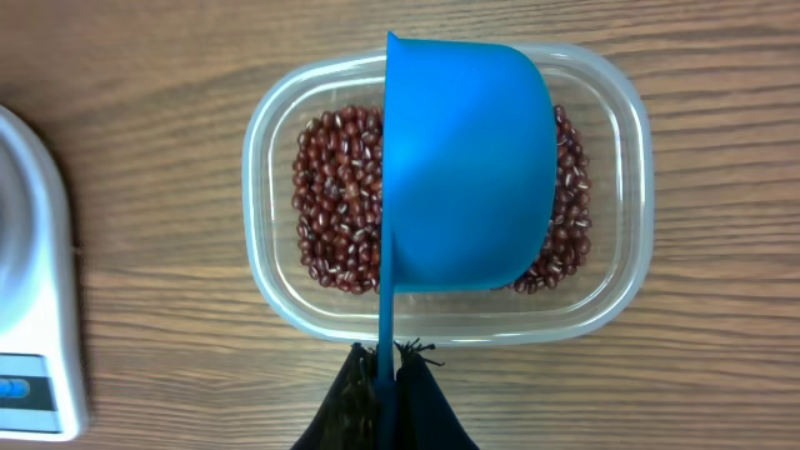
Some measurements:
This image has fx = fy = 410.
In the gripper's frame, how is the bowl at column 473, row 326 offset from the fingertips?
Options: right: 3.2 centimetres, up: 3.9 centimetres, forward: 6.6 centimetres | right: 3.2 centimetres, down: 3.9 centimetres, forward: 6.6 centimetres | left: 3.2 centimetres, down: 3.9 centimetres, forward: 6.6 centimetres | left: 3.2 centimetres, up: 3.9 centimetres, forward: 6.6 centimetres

right: 3.2 centimetres, down: 3.9 centimetres, forward: 6.6 centimetres

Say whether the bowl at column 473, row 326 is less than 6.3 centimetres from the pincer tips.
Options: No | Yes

No

